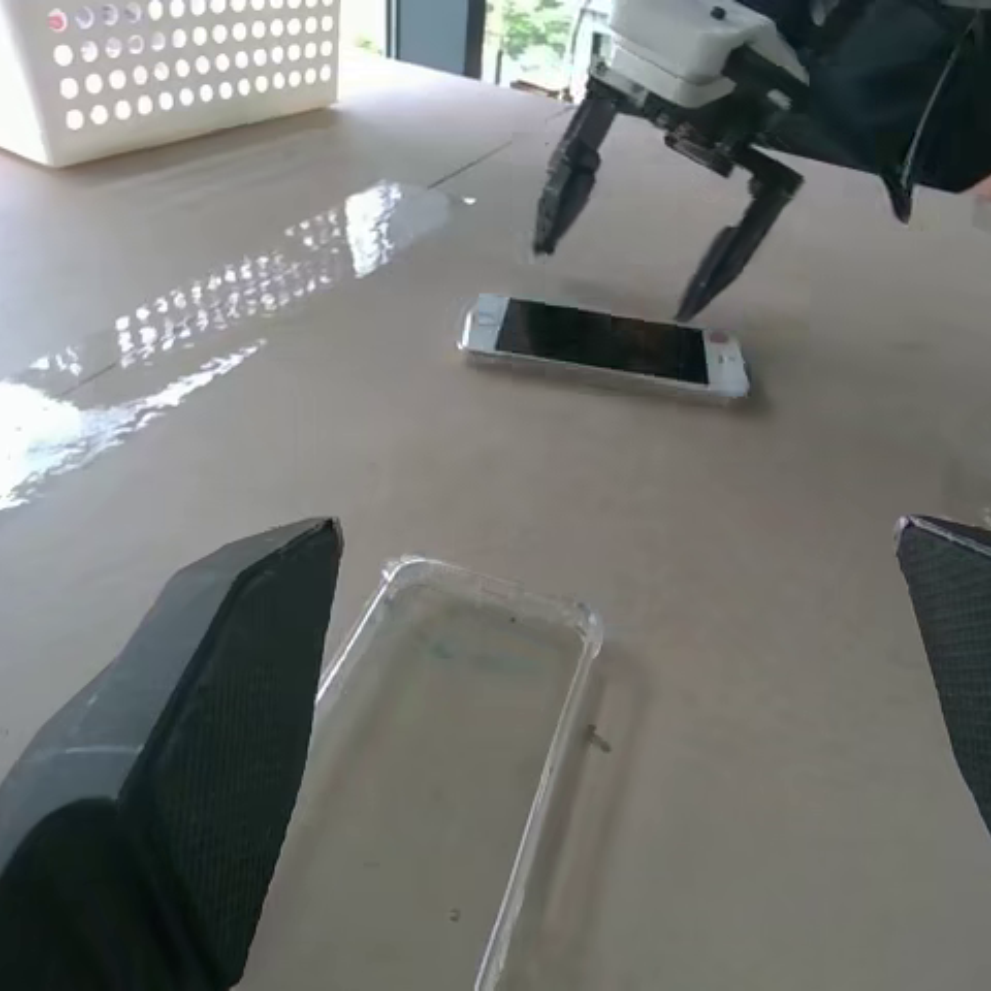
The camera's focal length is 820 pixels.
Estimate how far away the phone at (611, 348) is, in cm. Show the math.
Actual span: about 11.9 cm
Edge pixels: (464, 324), (749, 371)
Span in the image = sqrt((749 - 464)^2 + (371 - 324)^2) = 289 px
Distance = focal length * actual span / span in the image = 820 * 11.9 / 289 = 33.8 cm
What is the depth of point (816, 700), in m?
0.210
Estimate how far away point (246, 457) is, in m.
0.258
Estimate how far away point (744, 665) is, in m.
0.216
